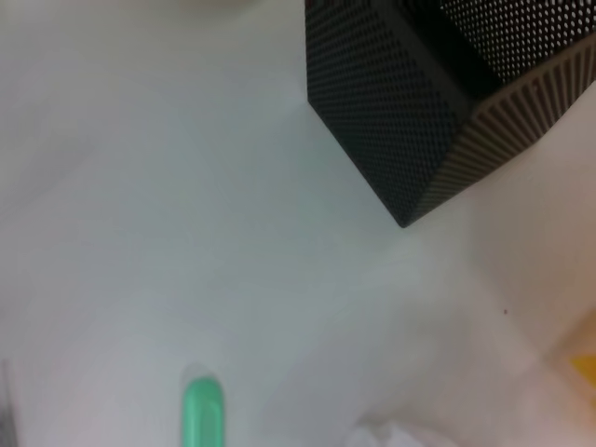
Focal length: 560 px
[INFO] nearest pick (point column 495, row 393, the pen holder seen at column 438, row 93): The pen holder seen at column 438, row 93
